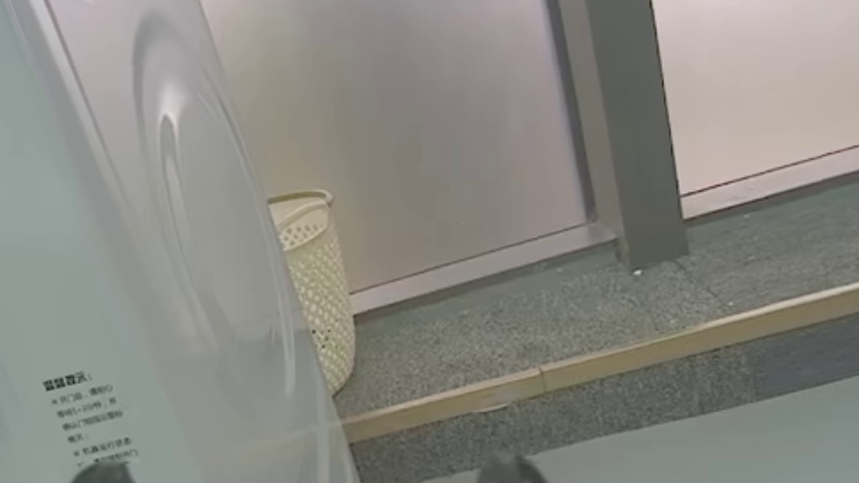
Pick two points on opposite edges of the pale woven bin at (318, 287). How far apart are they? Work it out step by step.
Actual size ≈ 26.6 cm
Opposite edges: (298, 193), (340, 383)
Size in pixels = √((340 - 298)² + (383 - 193)²) = 195 px
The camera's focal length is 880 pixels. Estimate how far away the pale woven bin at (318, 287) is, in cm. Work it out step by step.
Distance from the camera = focal length × actual size / size in pixels = 880 × 26.6 / 195 = 120.0 cm
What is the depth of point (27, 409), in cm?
41.1
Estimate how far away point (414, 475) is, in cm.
116.3
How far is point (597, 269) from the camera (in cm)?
131.5
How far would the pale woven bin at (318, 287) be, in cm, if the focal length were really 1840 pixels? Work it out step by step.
Distance from the camera = focal length × actual size / size in pixels = 1840 × 26.6 / 195 = 251.0 cm
